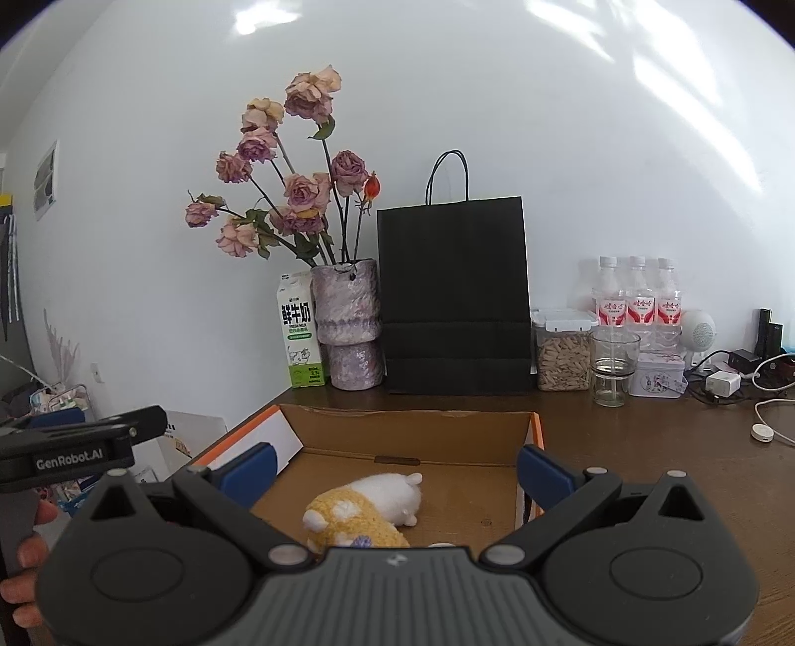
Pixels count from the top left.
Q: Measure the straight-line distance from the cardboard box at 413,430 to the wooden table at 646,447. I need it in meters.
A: Roughly 0.306m.
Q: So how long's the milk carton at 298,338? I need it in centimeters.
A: I'd put the milk carton at 298,338 at 23.1cm.
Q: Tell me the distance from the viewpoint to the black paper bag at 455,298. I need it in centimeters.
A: It's 60.1cm away.
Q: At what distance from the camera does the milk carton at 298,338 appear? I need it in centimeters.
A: It's about 72.4cm away.
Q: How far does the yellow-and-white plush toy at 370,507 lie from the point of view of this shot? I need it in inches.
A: Close to 11.3in.
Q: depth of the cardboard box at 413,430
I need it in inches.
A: About 16.9in from the camera.
